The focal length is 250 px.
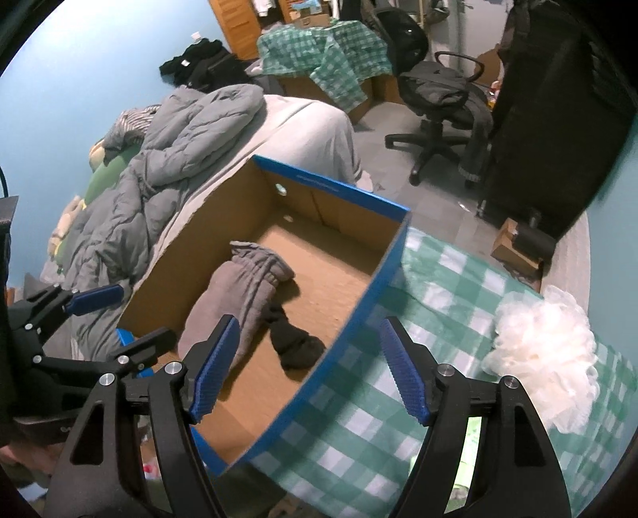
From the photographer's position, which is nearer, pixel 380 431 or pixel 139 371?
pixel 139 371

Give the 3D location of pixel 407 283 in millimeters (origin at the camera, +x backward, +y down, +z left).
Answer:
(-293, 31, -126)

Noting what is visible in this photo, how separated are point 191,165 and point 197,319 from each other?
721mm

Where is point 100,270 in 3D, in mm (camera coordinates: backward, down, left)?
(-584, 39, 667)

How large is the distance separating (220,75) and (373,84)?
3.799 feet

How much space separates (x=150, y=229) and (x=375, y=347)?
0.864 m

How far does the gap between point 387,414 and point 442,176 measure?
1320 millimetres

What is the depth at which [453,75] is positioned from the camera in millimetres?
772

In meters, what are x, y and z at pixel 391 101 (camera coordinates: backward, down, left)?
(-1.614, -1.267, -0.670)

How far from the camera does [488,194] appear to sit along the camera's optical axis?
2.876 feet

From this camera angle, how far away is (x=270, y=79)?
4.851 feet

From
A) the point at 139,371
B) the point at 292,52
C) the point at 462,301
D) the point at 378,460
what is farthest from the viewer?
the point at 292,52

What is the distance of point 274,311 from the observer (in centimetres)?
28.4

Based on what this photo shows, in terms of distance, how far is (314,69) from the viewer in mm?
1108

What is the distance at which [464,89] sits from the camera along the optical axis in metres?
0.606

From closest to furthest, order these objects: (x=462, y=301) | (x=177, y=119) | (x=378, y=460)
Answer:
(x=378, y=460) < (x=462, y=301) < (x=177, y=119)

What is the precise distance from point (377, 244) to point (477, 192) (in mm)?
1197

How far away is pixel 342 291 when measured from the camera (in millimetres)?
307

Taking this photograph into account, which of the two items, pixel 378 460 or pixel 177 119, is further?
pixel 177 119

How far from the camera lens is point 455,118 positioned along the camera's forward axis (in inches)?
30.14

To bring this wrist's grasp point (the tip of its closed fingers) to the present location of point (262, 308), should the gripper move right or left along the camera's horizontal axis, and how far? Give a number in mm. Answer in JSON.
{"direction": "left", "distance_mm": 56}

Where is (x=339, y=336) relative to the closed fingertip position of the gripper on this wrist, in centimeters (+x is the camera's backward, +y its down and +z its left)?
(-5.6, 2.5, -2.3)

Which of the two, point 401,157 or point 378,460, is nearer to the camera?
point 378,460

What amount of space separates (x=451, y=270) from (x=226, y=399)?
34.0cm

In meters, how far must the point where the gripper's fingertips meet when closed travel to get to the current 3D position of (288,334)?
0.143

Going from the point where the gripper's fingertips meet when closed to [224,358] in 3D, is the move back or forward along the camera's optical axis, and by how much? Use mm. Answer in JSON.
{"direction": "back", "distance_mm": 33}

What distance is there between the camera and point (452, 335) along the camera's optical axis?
248mm
